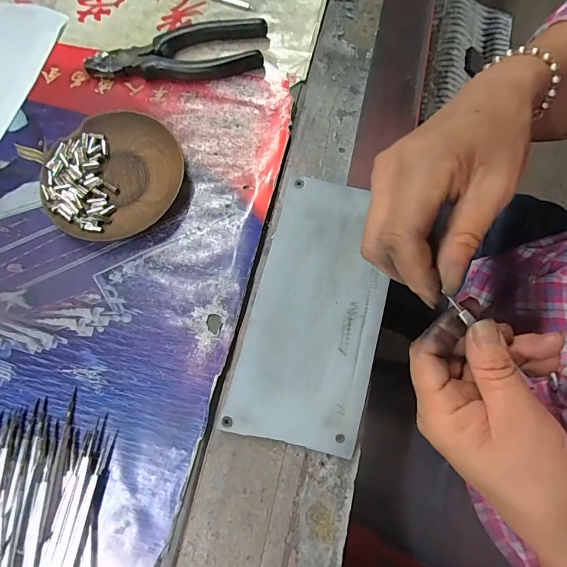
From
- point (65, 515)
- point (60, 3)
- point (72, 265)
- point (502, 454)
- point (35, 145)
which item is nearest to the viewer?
point (502, 454)

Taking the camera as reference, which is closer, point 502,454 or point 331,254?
point 502,454

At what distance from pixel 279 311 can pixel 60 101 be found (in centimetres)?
28.7

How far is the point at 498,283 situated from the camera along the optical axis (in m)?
0.37

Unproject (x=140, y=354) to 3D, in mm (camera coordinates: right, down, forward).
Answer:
(-107, 53, 282)

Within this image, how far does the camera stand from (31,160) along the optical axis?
0.33 metres

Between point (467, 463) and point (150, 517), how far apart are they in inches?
7.94

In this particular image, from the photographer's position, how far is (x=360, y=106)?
33.4 centimetres

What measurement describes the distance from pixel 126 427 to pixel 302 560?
0.15 metres

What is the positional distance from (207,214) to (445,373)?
212 mm

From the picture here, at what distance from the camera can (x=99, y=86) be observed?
0.35 m

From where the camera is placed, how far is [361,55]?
35.0cm

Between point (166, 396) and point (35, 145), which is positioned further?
point (35, 145)

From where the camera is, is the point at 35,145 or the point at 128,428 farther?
the point at 35,145

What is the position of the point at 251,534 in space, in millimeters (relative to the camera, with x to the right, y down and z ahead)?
(-21, 165, 248)

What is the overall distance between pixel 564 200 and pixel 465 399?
1072mm

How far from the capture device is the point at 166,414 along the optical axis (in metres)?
0.27

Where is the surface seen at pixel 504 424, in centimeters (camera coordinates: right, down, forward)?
(11.2, 7.1, 19.1)

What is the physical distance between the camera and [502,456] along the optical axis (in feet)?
0.61

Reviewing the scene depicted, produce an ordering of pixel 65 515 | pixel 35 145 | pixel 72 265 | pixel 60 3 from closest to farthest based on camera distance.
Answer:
1. pixel 65 515
2. pixel 72 265
3. pixel 35 145
4. pixel 60 3

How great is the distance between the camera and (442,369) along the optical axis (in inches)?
8.40

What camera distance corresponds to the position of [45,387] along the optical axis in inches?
10.93

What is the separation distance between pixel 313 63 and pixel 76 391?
1.122ft
